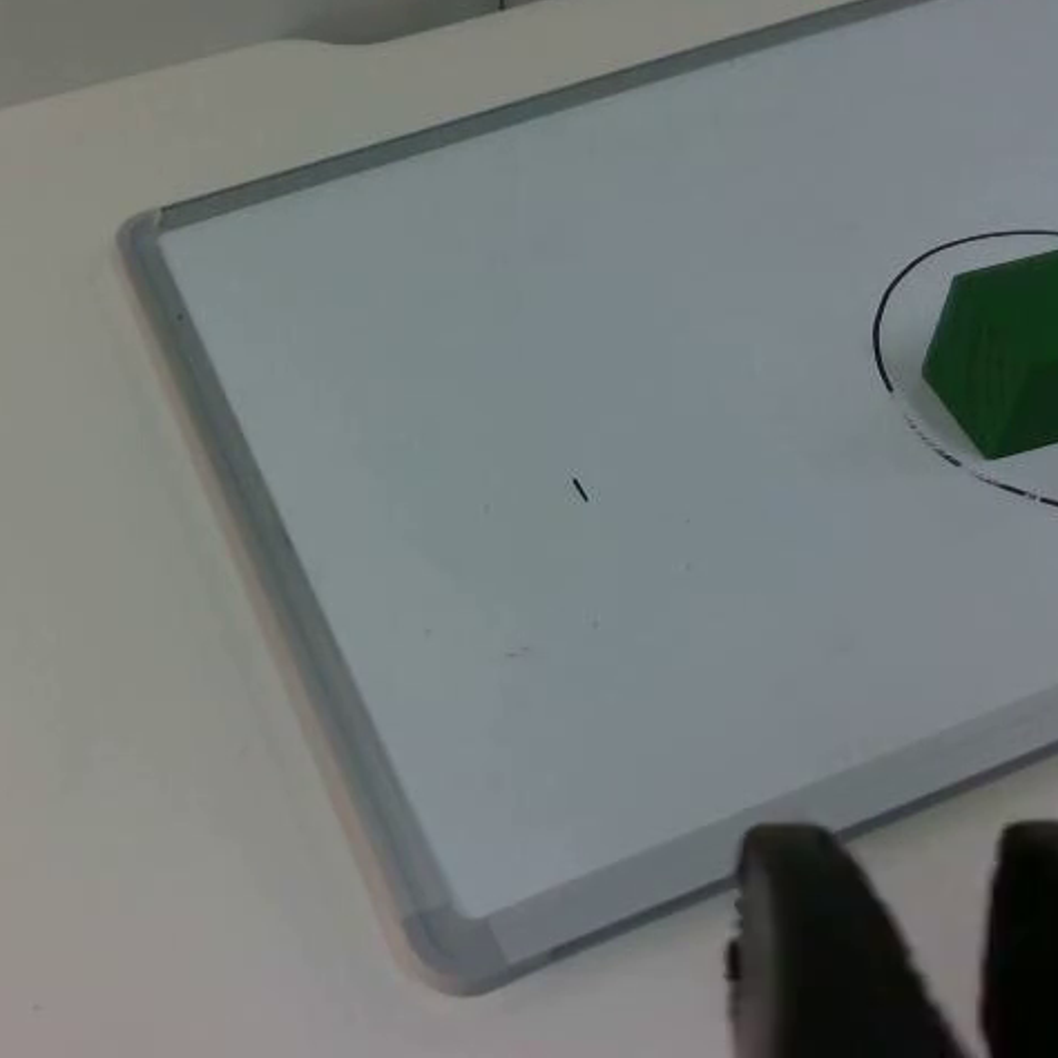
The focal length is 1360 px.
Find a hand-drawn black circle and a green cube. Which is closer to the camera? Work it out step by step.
Hand-drawn black circle: at (1010, 233), depth ≈ 57.4 cm
Green cube: at (1005, 353), depth ≈ 47.0 cm
Comparison: 47.0 < 57.4
Closer: green cube
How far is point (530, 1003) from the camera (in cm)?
38.4
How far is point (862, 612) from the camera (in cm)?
45.7
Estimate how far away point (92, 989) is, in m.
0.396
